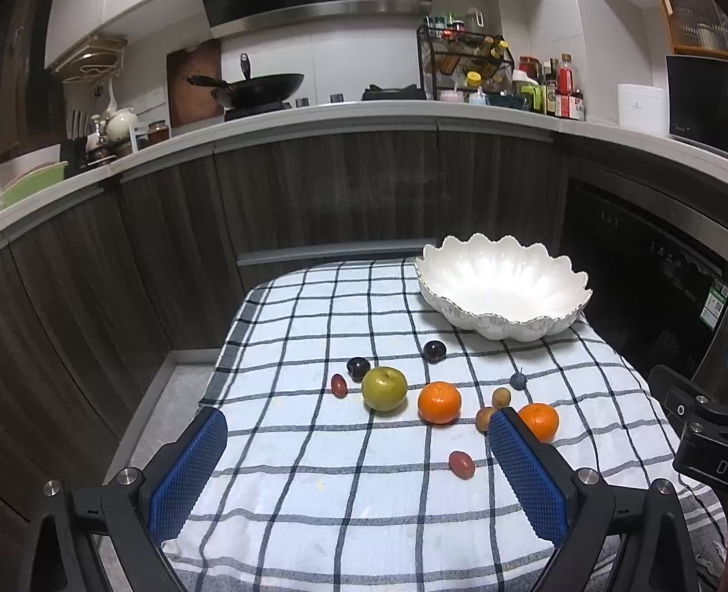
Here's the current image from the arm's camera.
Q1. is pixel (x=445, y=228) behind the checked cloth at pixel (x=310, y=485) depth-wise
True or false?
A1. True.

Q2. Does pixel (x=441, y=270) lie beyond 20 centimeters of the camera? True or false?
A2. True.

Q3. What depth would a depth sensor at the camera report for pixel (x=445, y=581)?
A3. 16.0 centimeters.

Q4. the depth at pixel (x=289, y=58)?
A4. 103.2 centimeters.

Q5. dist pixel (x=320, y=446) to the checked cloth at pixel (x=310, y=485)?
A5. 4.5 centimeters.

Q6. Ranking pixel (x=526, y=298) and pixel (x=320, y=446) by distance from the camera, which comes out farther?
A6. Pixel (x=526, y=298).

